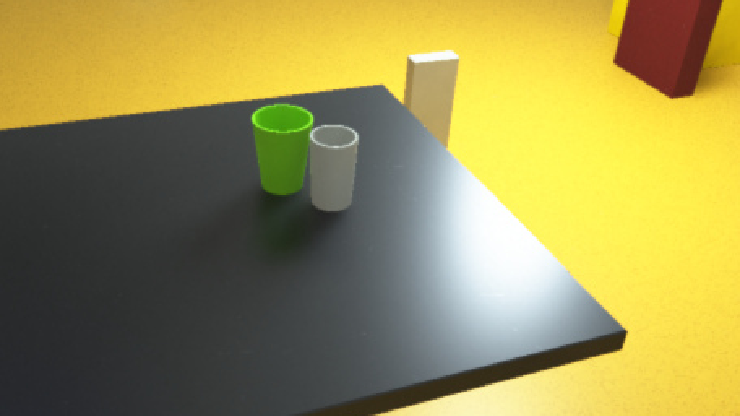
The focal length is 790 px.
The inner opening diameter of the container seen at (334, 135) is 5 cm.
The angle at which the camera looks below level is 33 deg.
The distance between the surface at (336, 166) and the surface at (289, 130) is 12 cm.
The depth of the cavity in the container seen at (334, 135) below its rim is 9 cm.
